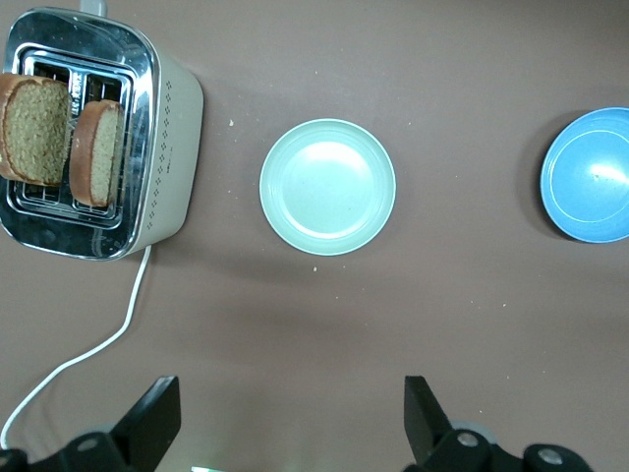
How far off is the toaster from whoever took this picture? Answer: ~44.4 centimeters
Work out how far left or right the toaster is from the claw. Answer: 16.4 centimeters to the left
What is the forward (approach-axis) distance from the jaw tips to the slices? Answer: ~25.5 centimeters
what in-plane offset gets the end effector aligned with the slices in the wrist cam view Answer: 26.7 centimeters to the left, 15.1 centimeters up
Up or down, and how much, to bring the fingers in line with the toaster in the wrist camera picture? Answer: 14.5 centimeters up
